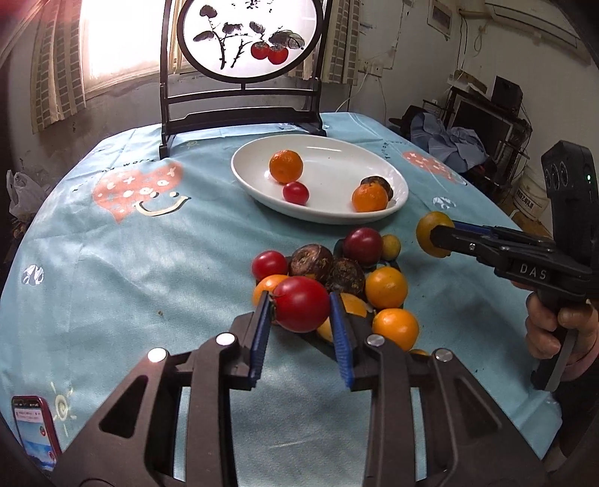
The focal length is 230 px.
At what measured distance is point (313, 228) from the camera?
256 millimetres

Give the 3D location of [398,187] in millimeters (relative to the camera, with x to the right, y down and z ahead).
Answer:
(147, -74, 313)

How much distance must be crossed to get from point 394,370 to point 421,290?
0.181 metres

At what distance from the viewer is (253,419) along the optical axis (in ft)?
0.368

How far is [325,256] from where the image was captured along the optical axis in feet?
0.607

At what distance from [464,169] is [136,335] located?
1.187 m

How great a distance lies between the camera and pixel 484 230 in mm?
156

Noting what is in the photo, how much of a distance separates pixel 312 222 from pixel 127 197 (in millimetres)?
258

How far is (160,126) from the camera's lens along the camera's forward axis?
0.503 m

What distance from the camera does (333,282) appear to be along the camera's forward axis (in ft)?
0.617

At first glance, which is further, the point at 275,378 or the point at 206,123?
the point at 206,123

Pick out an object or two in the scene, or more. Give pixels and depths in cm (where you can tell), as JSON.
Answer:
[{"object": "round painted screen", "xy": [246, 41]}, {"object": "white oval plate", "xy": [330, 149], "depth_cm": 40.8}, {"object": "red phone", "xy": [36, 430]}, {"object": "small red tomato", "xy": [295, 193], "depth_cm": 26.0}]

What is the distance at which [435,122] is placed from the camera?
100.6 cm

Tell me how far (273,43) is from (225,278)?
1.515 feet

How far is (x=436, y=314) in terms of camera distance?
7.37 inches

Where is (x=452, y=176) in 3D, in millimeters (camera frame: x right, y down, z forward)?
(357, -143, 439)

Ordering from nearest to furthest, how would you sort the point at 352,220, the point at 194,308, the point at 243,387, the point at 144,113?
the point at 243,387 < the point at 194,308 < the point at 352,220 < the point at 144,113

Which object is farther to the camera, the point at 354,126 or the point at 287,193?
the point at 354,126
